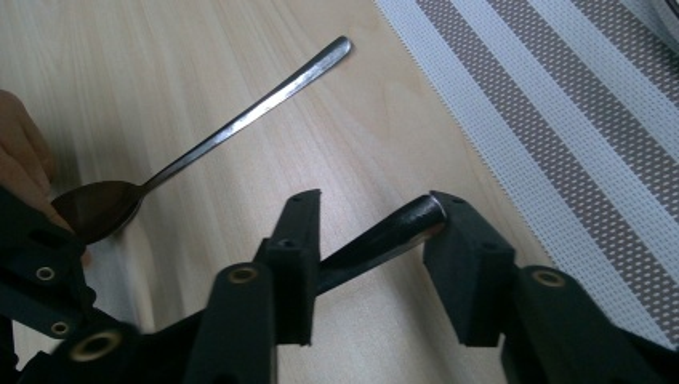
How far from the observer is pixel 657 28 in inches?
4.77

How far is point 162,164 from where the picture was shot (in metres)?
0.19

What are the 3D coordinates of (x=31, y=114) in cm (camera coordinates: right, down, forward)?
(-21.5, -5.4, 24.2)

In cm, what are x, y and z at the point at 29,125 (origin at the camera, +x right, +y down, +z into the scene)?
(-15.6, -3.3, 17.4)

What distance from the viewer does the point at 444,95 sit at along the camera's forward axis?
0.14 meters

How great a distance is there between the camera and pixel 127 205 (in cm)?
18.6

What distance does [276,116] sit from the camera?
0.560 feet

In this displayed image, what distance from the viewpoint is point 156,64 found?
0.21 meters

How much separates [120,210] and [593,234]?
21.3 cm

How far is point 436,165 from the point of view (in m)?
0.14

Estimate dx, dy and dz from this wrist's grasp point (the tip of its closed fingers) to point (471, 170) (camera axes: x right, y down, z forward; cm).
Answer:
(4.2, -1.5, 2.1)

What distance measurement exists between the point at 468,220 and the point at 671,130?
90 mm

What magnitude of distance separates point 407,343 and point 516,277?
73mm

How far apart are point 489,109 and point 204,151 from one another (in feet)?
0.45

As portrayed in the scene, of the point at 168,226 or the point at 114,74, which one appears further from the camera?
the point at 114,74

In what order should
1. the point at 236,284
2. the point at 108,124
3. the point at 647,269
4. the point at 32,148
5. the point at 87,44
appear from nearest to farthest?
1. the point at 236,284
2. the point at 647,269
3. the point at 32,148
4. the point at 108,124
5. the point at 87,44

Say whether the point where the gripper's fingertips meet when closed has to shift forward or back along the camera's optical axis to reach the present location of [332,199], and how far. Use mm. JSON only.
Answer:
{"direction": "forward", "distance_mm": 39}

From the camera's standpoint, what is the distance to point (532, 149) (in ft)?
0.42

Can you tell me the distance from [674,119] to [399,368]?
0.13 meters

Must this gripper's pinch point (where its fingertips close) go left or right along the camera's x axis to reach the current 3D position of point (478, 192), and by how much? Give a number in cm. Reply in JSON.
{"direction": "right", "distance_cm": 4.4}

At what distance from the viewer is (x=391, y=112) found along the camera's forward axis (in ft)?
0.49

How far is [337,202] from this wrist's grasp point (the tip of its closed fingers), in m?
0.04

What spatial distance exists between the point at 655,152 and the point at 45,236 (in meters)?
0.21

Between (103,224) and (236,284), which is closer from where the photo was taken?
(236,284)

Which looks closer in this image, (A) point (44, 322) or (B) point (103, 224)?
(A) point (44, 322)

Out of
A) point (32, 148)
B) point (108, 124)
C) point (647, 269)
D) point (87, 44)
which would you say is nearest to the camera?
point (647, 269)

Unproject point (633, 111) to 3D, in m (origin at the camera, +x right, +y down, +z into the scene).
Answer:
(0.101, -0.028, 0.119)
